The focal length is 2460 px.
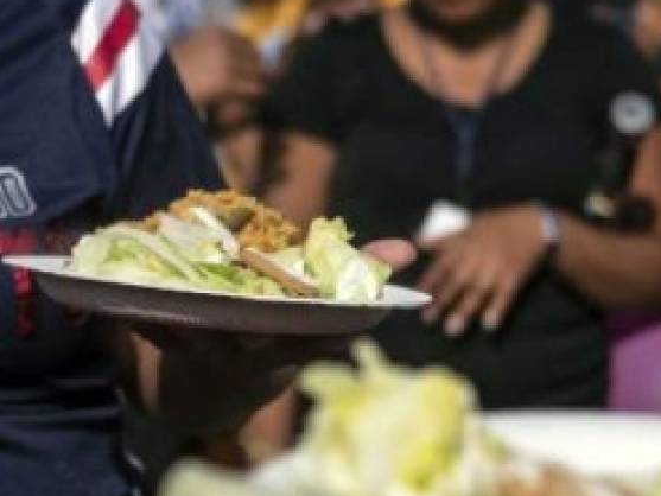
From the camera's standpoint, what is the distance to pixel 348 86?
494 centimetres

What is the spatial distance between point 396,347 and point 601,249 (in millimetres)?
457

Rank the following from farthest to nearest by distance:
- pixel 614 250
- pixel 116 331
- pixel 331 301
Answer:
1. pixel 614 250
2. pixel 116 331
3. pixel 331 301

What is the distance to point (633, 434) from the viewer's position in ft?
6.37

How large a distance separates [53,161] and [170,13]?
2.32 meters

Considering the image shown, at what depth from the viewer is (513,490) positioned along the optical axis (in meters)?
1.68

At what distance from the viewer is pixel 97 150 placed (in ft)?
9.18

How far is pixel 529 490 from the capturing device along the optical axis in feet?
5.49

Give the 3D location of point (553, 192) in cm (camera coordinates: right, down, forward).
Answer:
(43, -11, 477)

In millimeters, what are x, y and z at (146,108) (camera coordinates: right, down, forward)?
(-216, -164, 2881)

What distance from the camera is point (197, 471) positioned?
5.41ft

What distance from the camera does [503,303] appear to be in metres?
4.63

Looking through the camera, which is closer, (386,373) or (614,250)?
(386,373)

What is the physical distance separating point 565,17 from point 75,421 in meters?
2.53

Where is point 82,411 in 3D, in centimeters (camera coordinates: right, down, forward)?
(-28, 18, 278)

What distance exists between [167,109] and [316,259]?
42 centimetres

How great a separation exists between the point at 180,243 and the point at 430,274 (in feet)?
6.97

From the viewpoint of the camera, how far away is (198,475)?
1.64 meters

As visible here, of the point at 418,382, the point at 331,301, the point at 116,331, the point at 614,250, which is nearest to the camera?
the point at 418,382

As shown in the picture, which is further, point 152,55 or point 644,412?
point 644,412

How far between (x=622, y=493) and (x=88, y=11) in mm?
1310

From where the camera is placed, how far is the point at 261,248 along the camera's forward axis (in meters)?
2.66
